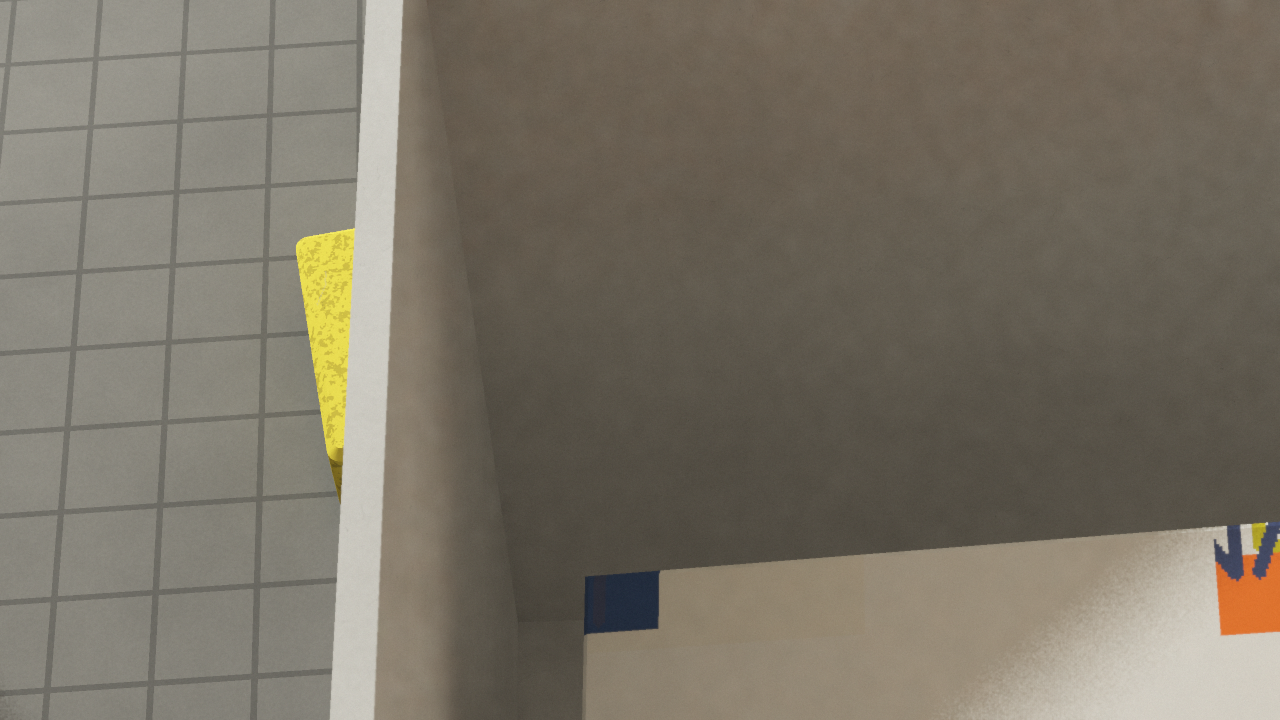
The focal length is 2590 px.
How much distance separates the camera from pixel (749, 641) (millimeters)? A rough figure will do. Reply in plain English.
Estimated at 368 mm.
Tell me how far into the scene pixel (867, 537) sits, measured from the camera. Answer in millimeters. A rough figure will do. Reply in plain English.
That's 513 mm.
Of pixel (351, 213) and pixel (788, 27), which lies nearer to the camera? Reply in plain English.
That's pixel (788, 27).
how far away is pixel (867, 537) from pixel (322, 548)
Answer in millimeters. A rough figure will do. Reply in plain English.
Just about 120 mm.
Straight-line distance, pixel (749, 641) to pixel (351, 213) (millimeters)? A rough figure will do. Reply in plain English.
Roughly 261 mm.
Tell me how far it is between pixel (882, 431) and pixel (788, 27). Answer in millimeters. A rough figure will do. Reply in plain English.
Roughly 115 mm in a straight line.
